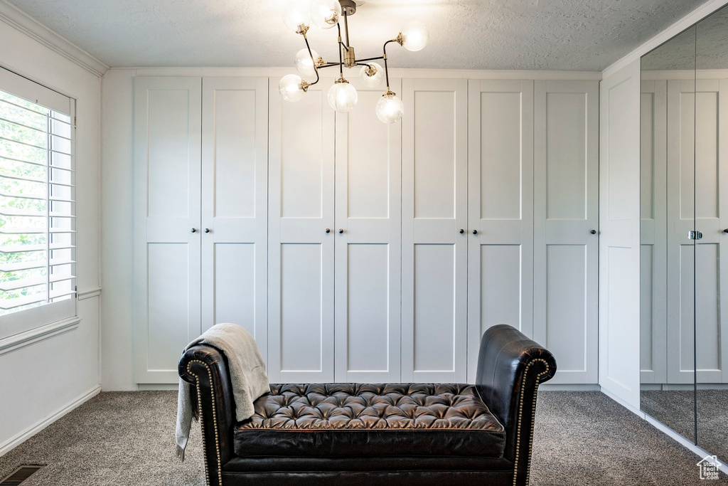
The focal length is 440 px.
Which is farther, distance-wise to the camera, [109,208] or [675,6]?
[109,208]

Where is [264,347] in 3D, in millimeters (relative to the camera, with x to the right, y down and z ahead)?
(-763, 804, 3352)

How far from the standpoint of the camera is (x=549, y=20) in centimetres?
256

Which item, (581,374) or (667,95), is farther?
(581,374)

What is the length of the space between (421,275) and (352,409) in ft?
5.18

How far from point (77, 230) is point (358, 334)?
2.15 meters

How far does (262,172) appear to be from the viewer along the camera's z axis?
11.0 feet

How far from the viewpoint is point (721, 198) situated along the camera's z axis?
7.17 feet

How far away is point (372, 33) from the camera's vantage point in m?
2.71

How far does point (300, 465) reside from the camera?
181cm

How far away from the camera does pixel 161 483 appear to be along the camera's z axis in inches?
84.5

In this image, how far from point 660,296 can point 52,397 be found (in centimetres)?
392

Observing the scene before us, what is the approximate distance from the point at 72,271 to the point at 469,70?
325 cm

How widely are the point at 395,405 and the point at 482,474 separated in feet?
1.56

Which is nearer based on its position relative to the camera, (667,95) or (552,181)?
(667,95)

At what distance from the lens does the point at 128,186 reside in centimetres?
335

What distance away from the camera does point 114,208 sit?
132 inches

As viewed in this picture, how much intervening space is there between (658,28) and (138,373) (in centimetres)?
432

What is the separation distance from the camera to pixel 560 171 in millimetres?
3428

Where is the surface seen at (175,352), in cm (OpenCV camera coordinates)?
(-145, 84, 336)

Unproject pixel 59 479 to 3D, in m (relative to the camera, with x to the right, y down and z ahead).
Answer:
(-1.52, 1.18, 2.17)
